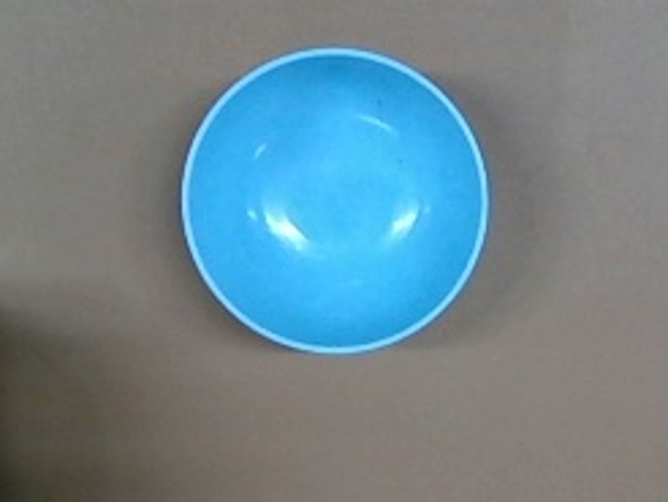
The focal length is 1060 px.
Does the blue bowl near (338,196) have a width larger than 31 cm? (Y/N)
N
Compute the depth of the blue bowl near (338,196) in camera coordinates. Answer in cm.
50.2 cm
